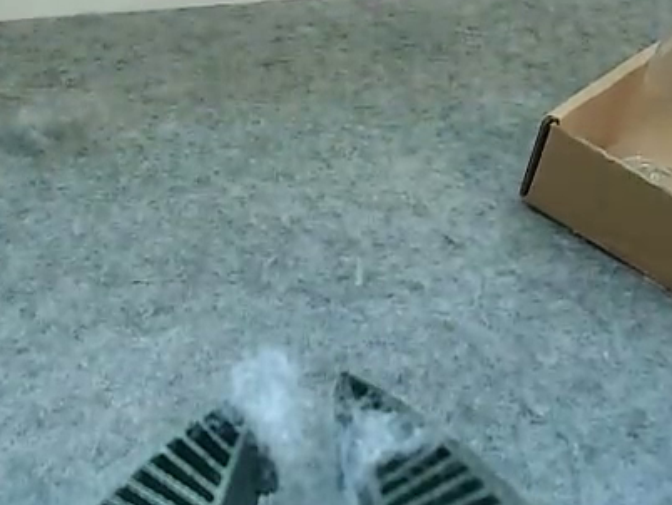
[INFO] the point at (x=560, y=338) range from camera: 26.9 centimeters
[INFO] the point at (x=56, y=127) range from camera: 33.2 centimeters
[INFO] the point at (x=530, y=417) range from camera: 24.4 centimeters
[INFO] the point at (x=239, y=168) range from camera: 32.3 centimeters
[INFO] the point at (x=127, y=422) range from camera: 22.8 centimeters
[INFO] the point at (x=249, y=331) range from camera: 25.8 centimeters
